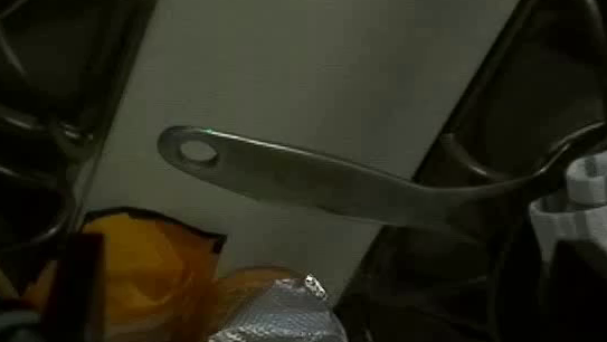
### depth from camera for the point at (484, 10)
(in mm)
approximately 429 mm

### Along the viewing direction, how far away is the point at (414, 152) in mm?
approximately 468 mm

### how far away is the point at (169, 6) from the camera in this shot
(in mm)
approximately 417 mm

